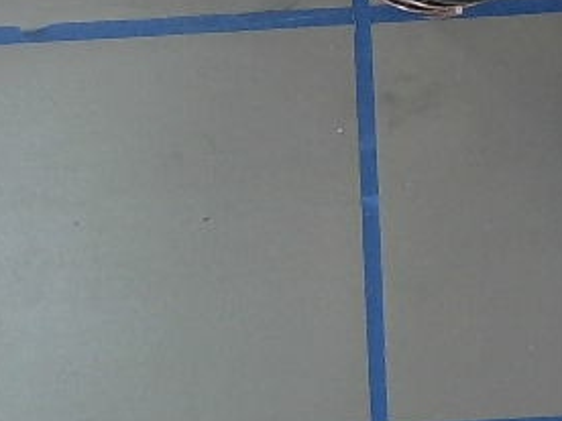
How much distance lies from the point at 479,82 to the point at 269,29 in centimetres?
12.1

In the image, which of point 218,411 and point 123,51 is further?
point 218,411

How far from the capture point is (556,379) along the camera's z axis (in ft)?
1.797

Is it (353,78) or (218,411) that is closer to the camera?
(353,78)

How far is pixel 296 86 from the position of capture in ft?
1.714

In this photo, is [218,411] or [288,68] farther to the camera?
[218,411]

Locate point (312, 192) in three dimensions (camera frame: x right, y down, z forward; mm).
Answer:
(18, -10, 533)

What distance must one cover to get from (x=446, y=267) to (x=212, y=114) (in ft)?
0.519

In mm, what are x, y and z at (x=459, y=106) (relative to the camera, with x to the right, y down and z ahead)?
(100, -58, 520)

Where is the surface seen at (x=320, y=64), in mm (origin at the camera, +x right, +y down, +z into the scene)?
(22, -82, 519)

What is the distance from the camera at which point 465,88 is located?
51.8 cm

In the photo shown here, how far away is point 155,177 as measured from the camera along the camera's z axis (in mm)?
536

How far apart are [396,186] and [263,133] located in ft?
0.264

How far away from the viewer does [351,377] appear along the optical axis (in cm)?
55.3

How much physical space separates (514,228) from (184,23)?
0.219 m

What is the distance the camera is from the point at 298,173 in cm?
53.2

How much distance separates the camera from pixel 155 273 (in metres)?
0.546

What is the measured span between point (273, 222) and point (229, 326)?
0.065 metres

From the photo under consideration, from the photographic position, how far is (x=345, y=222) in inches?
21.11

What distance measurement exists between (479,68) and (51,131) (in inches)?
9.53

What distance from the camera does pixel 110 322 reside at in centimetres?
55.3
